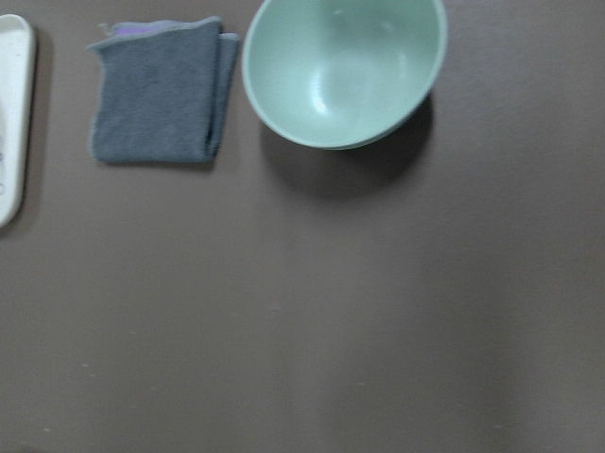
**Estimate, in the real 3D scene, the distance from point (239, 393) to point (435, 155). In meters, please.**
0.233 m

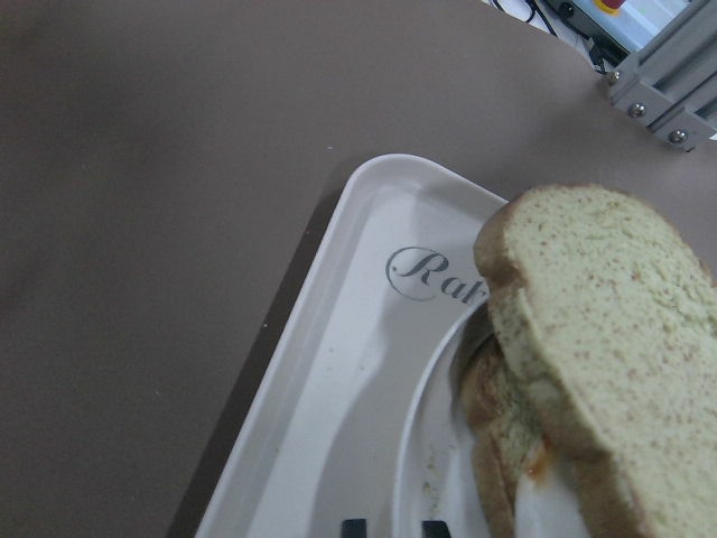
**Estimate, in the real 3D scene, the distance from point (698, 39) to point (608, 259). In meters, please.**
0.177 m

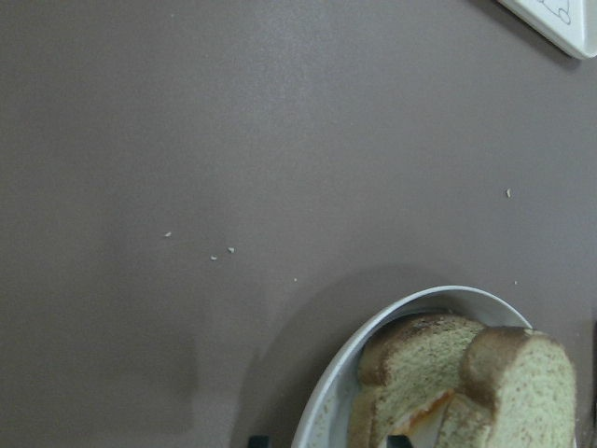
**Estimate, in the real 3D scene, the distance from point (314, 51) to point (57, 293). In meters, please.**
0.168 m

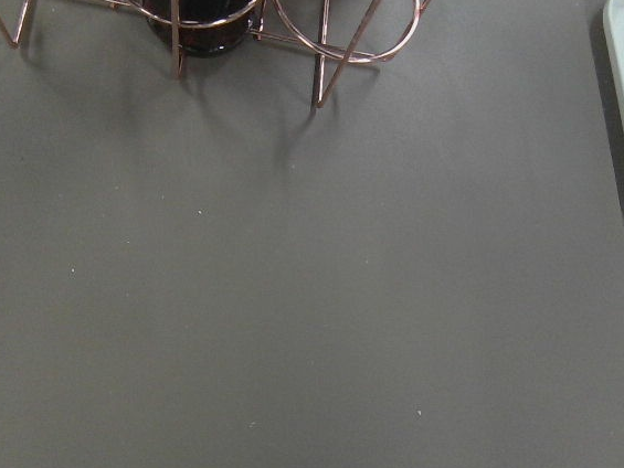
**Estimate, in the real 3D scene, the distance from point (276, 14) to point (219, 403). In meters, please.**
0.247 m

